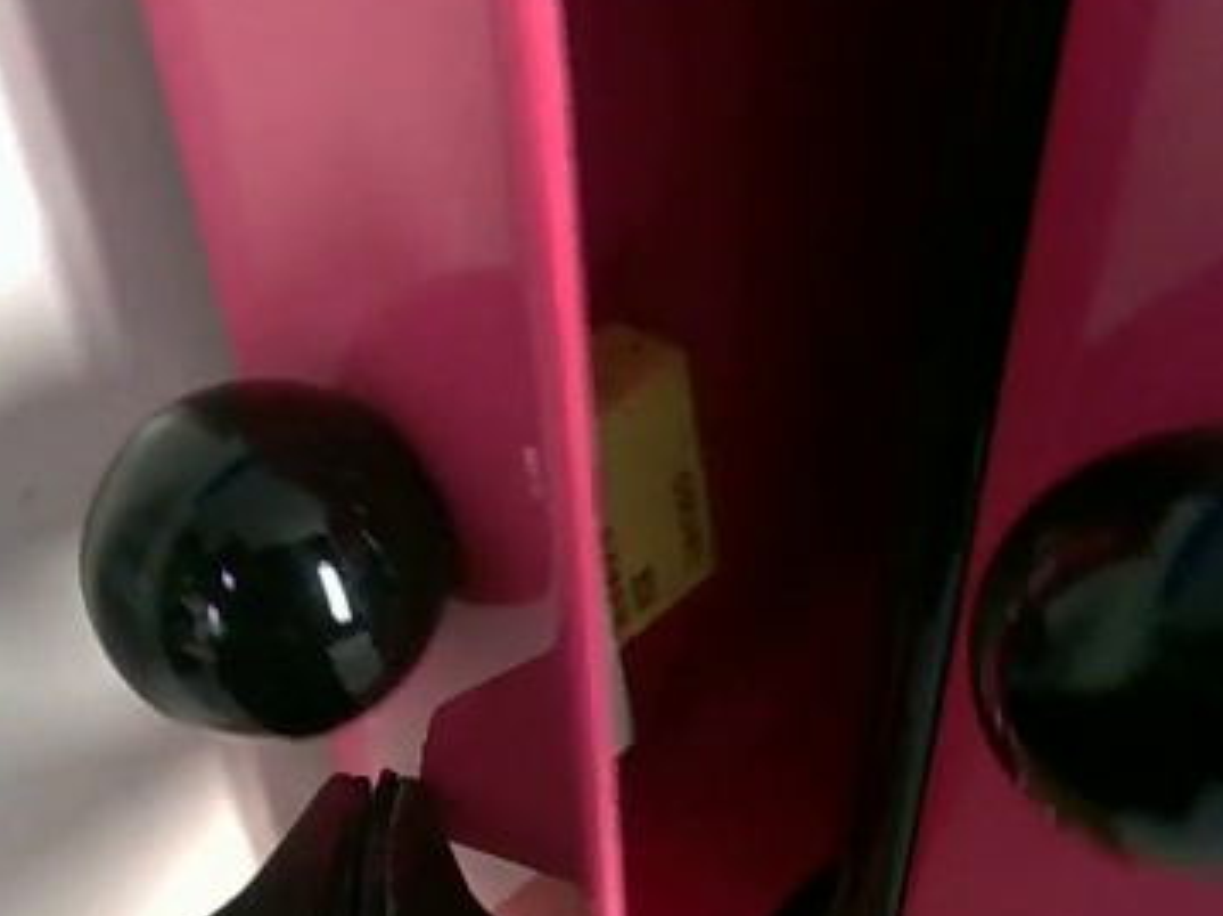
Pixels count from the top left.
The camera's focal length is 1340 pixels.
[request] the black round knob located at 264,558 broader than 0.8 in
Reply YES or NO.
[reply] YES
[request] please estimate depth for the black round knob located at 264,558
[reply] Approx. 4 in
